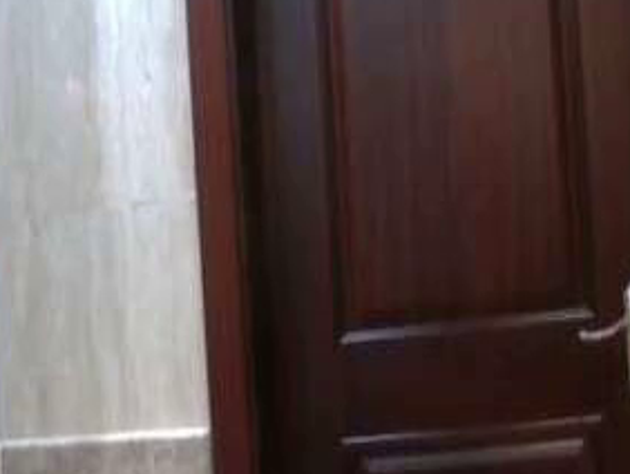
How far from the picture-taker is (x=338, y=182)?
131.5 centimetres

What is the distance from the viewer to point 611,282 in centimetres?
119.3

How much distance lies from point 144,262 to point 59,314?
0.162m

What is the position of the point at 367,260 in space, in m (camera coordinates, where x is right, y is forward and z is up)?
(0.096, 1.296, -0.031)

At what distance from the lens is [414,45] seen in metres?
1.298

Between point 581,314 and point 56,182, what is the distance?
911mm

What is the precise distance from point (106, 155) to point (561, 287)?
2.602 ft

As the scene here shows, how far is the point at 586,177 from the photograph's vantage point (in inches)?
47.70

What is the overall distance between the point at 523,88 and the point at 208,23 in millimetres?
536

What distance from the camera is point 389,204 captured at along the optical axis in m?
1.292

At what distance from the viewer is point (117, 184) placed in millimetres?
1298

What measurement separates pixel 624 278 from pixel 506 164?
0.249m

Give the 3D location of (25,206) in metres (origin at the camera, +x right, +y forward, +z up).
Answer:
(-0.486, 1.331, 0.036)

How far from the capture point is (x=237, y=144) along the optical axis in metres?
1.243

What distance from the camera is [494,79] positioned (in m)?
1.260

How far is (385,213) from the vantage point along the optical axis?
50.92 inches

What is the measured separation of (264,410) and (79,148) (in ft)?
1.505

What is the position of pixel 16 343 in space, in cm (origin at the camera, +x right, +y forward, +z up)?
(-49.9, 131.9, -13.7)
